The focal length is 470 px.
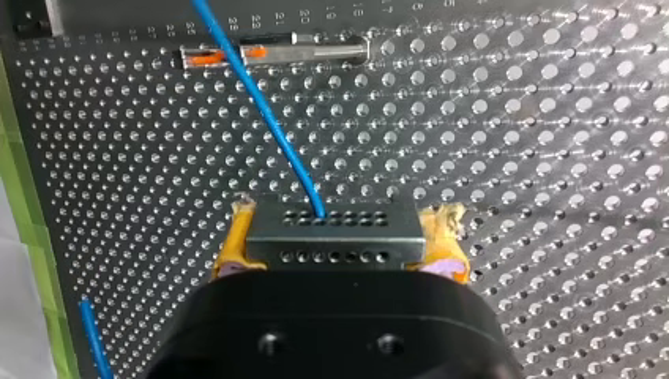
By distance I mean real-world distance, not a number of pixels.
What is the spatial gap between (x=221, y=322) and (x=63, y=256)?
0.53 metres

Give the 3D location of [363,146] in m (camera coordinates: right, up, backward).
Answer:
(0.023, 0.036, -0.346)

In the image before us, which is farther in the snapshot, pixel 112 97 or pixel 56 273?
pixel 56 273

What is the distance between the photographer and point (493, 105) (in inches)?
11.96

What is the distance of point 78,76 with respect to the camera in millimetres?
435

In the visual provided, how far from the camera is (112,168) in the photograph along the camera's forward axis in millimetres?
454

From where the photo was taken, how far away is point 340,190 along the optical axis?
366mm

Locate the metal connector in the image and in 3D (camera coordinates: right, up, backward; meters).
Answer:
[332,226], at (0.000, -0.008, -0.117)

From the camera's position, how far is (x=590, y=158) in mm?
291

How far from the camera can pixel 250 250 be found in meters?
0.12

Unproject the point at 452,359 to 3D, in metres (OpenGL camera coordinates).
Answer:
(0.017, -0.024, -0.069)

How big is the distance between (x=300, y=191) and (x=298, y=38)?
117mm

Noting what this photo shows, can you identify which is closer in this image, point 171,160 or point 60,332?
point 171,160

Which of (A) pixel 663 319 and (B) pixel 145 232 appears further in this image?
(B) pixel 145 232

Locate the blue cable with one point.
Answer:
(261,103)

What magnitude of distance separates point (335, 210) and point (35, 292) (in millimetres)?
580

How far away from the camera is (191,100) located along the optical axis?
0.40 metres

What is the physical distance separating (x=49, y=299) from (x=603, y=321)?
570 millimetres

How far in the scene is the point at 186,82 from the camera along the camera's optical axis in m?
0.39
